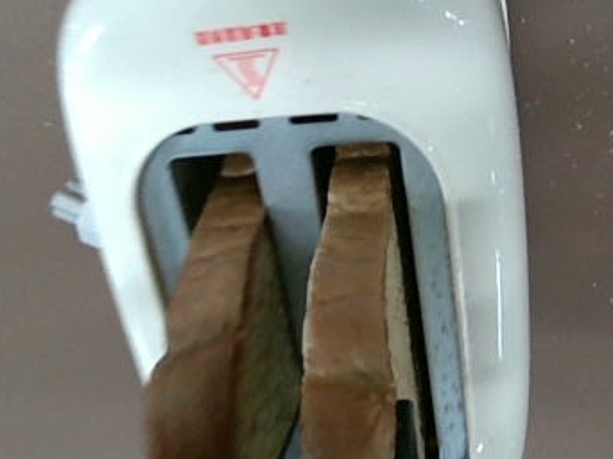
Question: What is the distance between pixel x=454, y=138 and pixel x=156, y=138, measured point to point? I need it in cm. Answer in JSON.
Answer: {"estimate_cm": 8.2}

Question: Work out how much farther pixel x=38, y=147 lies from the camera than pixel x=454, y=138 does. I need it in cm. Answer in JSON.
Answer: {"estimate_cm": 21.8}

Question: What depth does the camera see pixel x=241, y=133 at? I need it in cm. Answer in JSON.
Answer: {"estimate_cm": 19.6}

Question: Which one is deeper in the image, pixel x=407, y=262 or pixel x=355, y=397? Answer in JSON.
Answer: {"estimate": "pixel x=407, y=262"}

